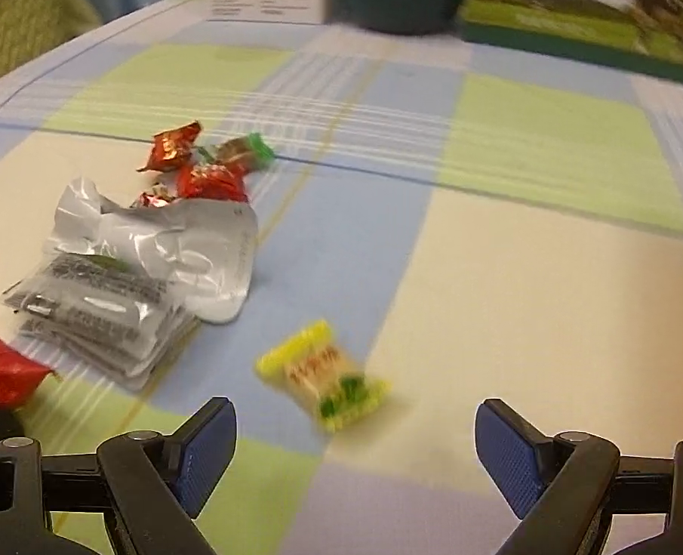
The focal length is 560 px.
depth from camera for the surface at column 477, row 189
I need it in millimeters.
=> approx. 298 mm
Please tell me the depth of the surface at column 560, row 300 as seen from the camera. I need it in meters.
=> approx. 0.235 m
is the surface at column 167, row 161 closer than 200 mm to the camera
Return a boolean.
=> false
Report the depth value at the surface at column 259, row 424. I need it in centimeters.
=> approx. 19.2 cm
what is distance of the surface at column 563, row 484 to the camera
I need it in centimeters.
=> approx. 7.6 cm
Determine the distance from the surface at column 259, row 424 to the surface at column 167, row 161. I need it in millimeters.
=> approx. 177 mm
